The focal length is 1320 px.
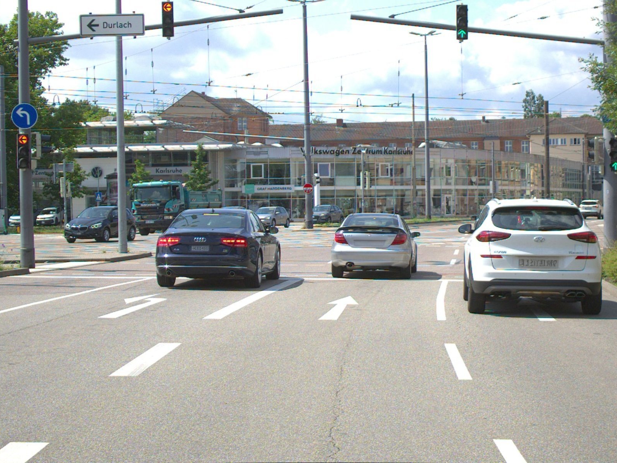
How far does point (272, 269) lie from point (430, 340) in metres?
9.76

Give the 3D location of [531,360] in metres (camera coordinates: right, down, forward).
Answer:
(2.24, 1.29, 13.27)

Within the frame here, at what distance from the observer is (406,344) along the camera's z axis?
1482 cm

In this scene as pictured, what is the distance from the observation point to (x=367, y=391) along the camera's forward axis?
435 inches

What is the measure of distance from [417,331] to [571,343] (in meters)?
2.13

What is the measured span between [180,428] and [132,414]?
0.70 meters

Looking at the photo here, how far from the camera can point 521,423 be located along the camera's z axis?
950 centimetres

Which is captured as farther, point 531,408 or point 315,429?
point 531,408

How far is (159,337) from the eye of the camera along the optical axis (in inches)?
596

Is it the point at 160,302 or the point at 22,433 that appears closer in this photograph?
the point at 22,433

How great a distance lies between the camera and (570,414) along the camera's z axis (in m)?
10.0

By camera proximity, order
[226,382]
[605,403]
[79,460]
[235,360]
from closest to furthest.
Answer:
[79,460] < [605,403] < [226,382] < [235,360]

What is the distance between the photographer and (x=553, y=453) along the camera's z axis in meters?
8.27

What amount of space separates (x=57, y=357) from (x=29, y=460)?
523 cm

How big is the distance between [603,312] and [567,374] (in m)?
6.02

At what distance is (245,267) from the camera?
23470 millimetres

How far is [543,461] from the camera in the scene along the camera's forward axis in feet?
26.4

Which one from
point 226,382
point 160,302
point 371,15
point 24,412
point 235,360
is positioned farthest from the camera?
point 371,15

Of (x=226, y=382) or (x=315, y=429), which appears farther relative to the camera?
(x=226, y=382)

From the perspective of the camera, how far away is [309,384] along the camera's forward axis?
450 inches

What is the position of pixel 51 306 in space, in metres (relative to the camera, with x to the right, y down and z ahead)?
(-3.77, 1.10, 19.40)

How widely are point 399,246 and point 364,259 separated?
76cm

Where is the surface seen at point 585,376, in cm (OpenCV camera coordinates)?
(255, 132, 1214)
